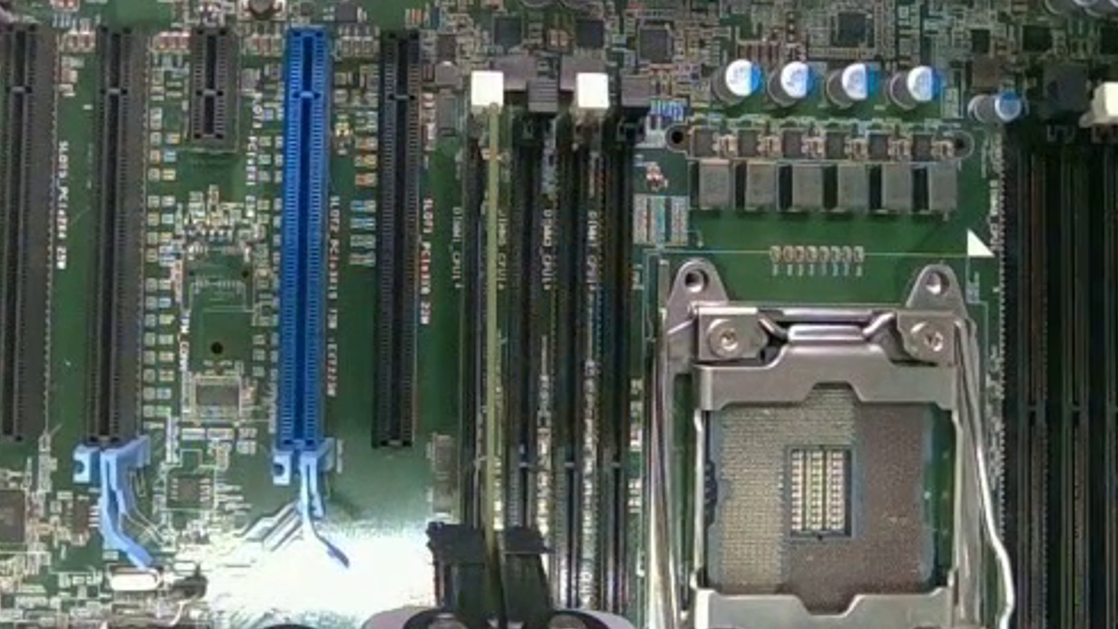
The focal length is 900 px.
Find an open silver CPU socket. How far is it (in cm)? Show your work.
Location: (820, 484)
Edge pixels: (650, 480), (991, 487)
Apparent span = sqrt((991 - 650)^2 + (487 - 480)^2) = 341 px
Actual span ≈ 7.7 cm
Depth = focal length * actual span / apparent span = 900 * 7.7 / 341 = 20.3 cm
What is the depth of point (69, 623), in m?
0.20
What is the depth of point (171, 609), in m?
0.20
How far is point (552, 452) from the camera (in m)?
0.20
